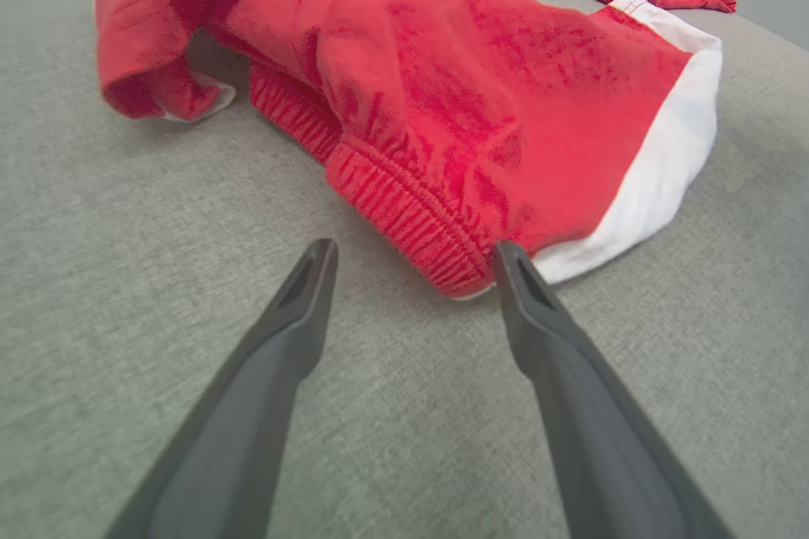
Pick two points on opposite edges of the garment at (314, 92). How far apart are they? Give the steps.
Actual size ≈ 22.5 cm
Edge pixels: (97, 42), (689, 180)
Size in pixels = √((689 - 97)² + (180 - 42)²) = 608 px
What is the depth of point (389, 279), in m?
0.13
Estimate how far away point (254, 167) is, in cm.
15.2
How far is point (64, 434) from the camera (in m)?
0.09
